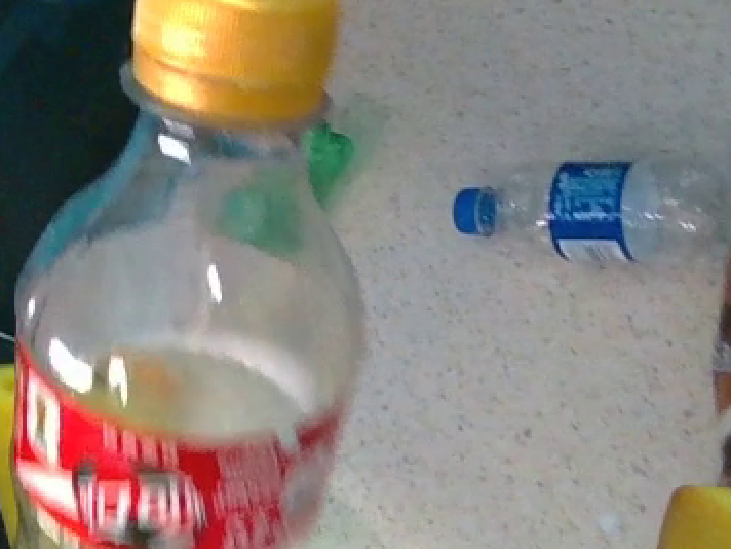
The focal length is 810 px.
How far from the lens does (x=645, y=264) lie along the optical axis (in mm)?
480

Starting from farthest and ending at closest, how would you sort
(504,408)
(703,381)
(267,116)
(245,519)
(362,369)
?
(362,369) → (504,408) → (703,381) → (245,519) → (267,116)

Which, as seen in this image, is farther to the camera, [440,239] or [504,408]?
[440,239]

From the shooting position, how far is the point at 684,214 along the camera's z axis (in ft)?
1.41

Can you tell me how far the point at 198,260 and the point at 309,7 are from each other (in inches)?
1.61

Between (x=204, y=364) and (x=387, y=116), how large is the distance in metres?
0.52

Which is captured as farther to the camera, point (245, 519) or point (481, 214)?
point (481, 214)

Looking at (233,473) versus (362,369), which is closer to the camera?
(233,473)

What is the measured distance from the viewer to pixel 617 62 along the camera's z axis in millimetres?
537

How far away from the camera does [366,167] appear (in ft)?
2.00

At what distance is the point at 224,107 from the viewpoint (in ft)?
0.36

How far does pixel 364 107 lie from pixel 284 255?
525 mm

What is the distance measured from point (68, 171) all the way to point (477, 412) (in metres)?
0.43

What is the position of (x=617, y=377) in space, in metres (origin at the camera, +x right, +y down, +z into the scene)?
(0.138, 0.056, 0.464)

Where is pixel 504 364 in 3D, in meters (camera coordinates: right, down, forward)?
(0.082, 0.054, 0.499)

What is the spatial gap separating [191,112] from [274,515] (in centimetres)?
7.0

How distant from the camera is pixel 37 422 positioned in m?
0.13

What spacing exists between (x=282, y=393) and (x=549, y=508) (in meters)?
0.36

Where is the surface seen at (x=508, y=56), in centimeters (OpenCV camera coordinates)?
(10.1, -15.7, 58.4)

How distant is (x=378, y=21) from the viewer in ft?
2.18

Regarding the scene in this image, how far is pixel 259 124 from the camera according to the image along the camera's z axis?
4.45 inches

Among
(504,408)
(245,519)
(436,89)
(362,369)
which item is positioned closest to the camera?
(245,519)

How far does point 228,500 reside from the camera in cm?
13.1
